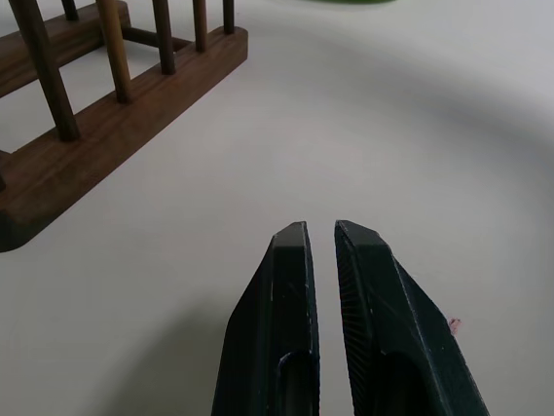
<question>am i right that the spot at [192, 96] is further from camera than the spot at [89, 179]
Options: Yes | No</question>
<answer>Yes</answer>
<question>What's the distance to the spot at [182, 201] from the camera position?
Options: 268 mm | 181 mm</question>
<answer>181 mm</answer>
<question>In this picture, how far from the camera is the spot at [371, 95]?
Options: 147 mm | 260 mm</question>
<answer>260 mm</answer>
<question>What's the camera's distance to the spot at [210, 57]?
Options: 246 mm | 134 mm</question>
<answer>246 mm</answer>
